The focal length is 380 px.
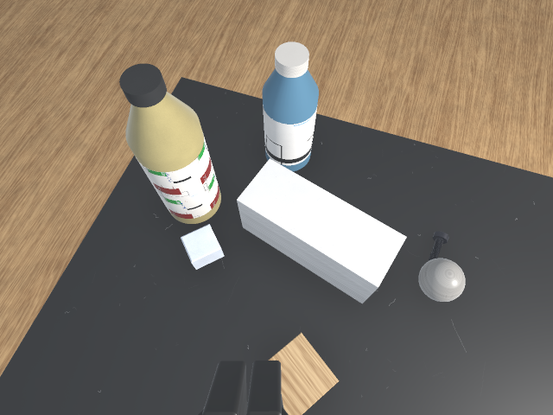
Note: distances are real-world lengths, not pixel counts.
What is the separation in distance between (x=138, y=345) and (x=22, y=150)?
3.828ft

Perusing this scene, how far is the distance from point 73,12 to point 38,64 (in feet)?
0.953

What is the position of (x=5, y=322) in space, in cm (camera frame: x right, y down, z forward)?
(-72.1, 30.7, 101.2)

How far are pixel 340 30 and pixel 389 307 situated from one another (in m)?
1.357

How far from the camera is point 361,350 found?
37.1 cm

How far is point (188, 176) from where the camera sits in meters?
0.344

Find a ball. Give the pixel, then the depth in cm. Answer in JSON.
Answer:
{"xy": [441, 279], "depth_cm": 35.9}

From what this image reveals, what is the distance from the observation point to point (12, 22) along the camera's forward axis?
1.514 meters

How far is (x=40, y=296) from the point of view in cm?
104.2

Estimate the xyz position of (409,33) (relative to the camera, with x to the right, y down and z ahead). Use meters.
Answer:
(0.515, -0.675, 1.475)

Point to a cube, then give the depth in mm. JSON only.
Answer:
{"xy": [302, 375], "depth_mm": 316}

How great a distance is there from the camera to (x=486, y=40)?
145.7cm

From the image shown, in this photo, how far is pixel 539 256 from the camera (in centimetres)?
41.1

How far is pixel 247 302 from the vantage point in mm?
391

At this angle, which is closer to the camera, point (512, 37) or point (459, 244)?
point (459, 244)

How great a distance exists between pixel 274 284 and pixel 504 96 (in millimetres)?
1322

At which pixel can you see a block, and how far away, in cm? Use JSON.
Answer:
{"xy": [319, 230], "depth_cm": 35.0}

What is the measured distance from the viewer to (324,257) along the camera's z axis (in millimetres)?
347

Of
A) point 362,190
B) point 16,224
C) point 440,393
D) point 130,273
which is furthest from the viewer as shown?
point 16,224

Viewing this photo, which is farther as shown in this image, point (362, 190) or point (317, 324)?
point (362, 190)

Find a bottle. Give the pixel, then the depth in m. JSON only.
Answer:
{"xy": [169, 146], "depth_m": 0.304}
